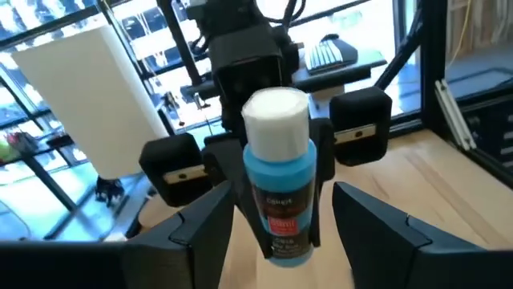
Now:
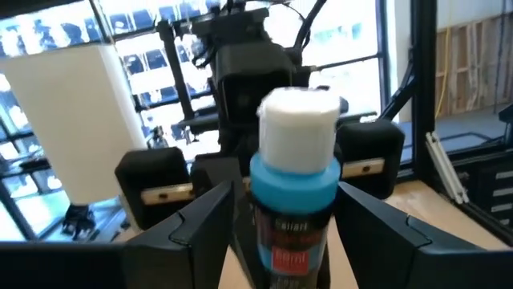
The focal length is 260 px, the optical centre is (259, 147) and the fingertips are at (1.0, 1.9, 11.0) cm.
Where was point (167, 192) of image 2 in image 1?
[185, 172]
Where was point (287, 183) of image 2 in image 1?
[272, 170]
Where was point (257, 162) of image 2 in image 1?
[247, 153]
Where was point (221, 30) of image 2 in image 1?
[214, 14]
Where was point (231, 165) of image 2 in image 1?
[234, 148]
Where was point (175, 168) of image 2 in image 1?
[189, 152]
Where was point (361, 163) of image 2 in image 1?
[352, 130]
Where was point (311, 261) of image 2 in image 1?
[300, 224]
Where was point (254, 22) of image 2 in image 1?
[244, 3]
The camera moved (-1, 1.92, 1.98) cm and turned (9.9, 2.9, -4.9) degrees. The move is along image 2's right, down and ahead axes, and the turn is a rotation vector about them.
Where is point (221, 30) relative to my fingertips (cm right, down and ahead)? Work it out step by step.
Match in image 1: (214, 14)
Lens distortion: small
Corrected for the turn = (214, 14) rotated by (-9.9, -2.9, 4.9) degrees = (213, 62)
Shift in y = 62 − 30 = 32 px
Pixels from centre = 62 − 147 = -85 px
Depth = (focal length × move down − pixels from centre × move ahead) / shift = (260 × 1.92 − (-85) × 1.98) / 32 = (499.2 − (-168.3)) / 32 = 667.5 / 32 = 20.9 cm
Right of the camera = (x − centre x) × depth / focal length = (221 − 259) × 20.9 / 260 = -3.1 cm
Down from the camera = (y − centre y) × depth / focal length = (30 − 147) × 20.9 / 260 = -9.4 cm
From the fingertips = (right, down, depth) − fingertips = (-3.1, -9.4, 20.9) − (1.0, 1.9, 11.0) = (-4.1, -11.3, 9.9) cm
Between the fingers? no
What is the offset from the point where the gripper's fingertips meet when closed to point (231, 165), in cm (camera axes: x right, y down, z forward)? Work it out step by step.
Match in image 1: (234, 148)
Lens distortion: small
Corrected for the turn = (234, 148) rotated by (-9.9, -2.9, 4.9) degrees = (218, 191)
Shift in y = 191 − 165 = 26 px
Pixels from centre = 191 − 147 = 44 px
Depth = (focal length × move down − pixels from centre × move ahead) / shift = (260 × 1.92 − 44 × 1.98) / 26 = (499.2 − 87.12) / 26 = 412.08 / 26 = 15.8 cm
Right of the camera = (x − centre x) × depth / focal length = (231 − 259) × 15.8 / 260 = -1.7 cm
Down from the camera = (y − centre y) × depth / focal length = (165 − 147) × 15.8 / 260 = 1.1 cm
From the fingertips = (right, down, depth) − fingertips = (-1.7, 1.1, 15.8) − (1.0, 1.9, 11.0) = (-2.7, -0.8, 4.8) cm
Between the fingers? no
